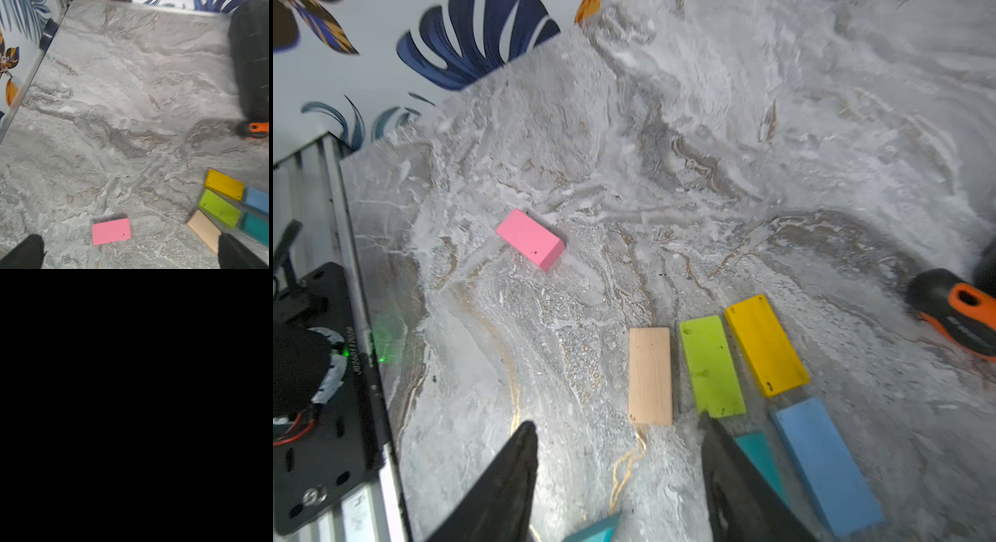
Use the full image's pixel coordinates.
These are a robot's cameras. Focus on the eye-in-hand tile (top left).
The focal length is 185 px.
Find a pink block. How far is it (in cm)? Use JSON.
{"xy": [111, 230], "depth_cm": 29.4}
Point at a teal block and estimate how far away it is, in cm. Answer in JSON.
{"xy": [262, 232], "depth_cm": 29.3}
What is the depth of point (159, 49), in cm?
47.5
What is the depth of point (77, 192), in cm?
33.4
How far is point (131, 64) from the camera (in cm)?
45.5
